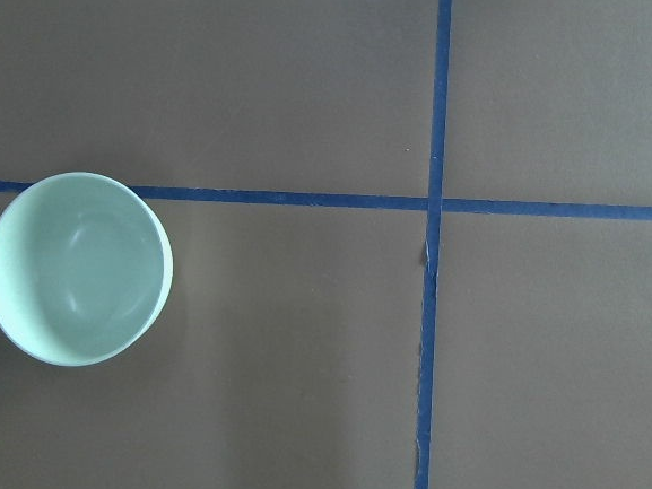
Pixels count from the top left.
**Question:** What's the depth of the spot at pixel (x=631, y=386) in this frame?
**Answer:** That's 14.9 inches.

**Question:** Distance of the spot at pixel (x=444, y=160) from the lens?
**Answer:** It's about 15.7 inches away.

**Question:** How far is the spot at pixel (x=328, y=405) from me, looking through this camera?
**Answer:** Depth: 15.8 inches.

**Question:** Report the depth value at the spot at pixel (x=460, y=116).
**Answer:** About 15.7 inches.

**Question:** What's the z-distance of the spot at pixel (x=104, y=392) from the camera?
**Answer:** Looks like 16.5 inches.

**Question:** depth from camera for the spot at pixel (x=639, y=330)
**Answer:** The spot at pixel (x=639, y=330) sits about 15.0 inches away.

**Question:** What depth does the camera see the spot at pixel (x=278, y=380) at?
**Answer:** That's 16.0 inches.

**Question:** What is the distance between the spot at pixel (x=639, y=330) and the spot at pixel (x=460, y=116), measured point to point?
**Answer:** I'd say 8.1 inches.

